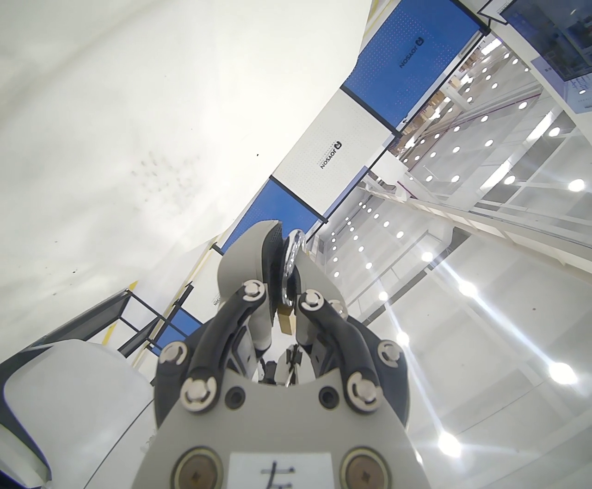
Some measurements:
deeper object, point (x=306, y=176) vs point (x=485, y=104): Point (x=485, y=104).
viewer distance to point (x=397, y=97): 8.4 ft.
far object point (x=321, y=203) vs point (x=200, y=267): Point (x=200, y=267).
